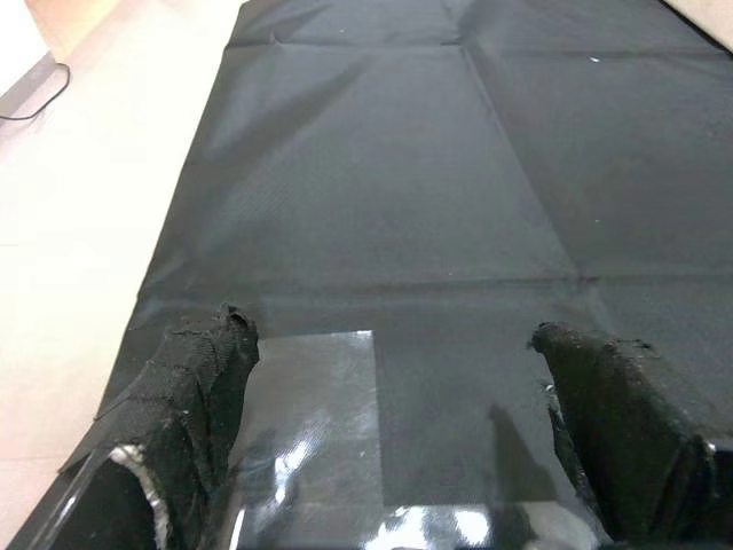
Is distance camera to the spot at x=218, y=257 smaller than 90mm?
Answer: nope
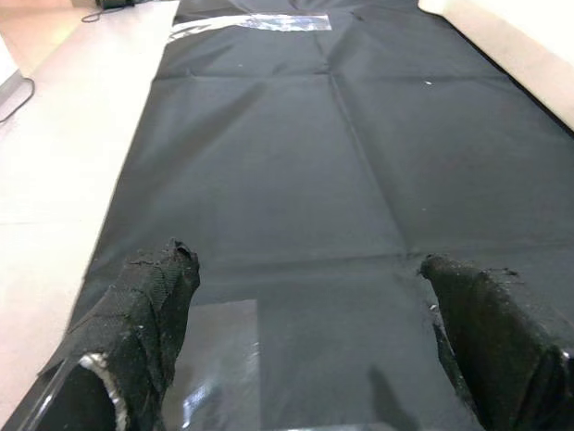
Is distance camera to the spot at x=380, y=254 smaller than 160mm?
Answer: nope
